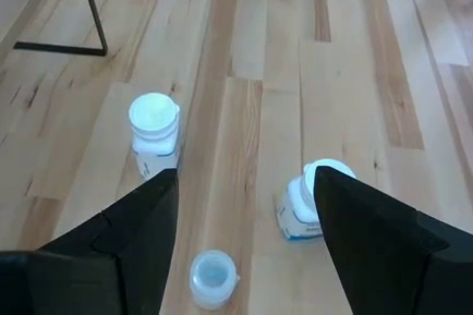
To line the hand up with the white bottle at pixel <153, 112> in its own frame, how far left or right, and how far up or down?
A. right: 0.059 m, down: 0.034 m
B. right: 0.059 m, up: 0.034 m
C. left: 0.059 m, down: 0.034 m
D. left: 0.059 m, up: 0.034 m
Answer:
C
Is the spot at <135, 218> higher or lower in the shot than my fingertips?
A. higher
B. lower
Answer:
B
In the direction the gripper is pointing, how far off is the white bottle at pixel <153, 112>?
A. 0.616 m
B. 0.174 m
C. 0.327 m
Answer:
B
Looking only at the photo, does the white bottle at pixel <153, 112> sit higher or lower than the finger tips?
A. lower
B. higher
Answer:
B
